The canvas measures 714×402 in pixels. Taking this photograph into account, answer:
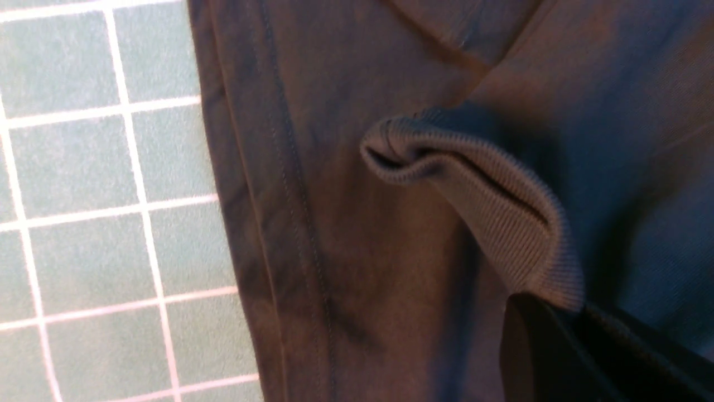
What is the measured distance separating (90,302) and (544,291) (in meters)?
0.182

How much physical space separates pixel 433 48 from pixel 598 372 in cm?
15.2

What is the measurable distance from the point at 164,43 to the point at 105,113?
3.6 centimetres

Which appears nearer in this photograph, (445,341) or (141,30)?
(141,30)

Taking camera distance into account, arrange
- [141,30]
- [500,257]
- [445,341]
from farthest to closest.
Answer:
[445,341]
[141,30]
[500,257]

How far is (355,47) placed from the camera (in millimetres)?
205

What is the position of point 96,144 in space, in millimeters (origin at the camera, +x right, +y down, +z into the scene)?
(-105, -25, 202)

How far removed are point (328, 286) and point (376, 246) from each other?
0.027m

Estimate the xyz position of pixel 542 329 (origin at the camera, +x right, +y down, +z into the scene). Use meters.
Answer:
(0.036, 0.024, 0.099)

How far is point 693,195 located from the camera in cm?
19.7

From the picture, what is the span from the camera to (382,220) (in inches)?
8.45

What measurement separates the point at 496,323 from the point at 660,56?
0.411 ft

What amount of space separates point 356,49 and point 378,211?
0.067 meters

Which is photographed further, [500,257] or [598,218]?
[598,218]

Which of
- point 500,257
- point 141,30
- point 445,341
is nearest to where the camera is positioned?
point 500,257

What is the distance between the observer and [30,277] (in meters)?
0.206

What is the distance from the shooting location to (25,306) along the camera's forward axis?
0.207 m

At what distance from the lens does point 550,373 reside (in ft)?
0.287

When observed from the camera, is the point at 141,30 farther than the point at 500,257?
Yes

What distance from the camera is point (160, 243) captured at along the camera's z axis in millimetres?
208

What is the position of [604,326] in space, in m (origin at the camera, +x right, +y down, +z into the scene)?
(0.048, 0.024, 0.100)

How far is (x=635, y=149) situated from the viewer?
7.75 inches

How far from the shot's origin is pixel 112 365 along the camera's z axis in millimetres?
213
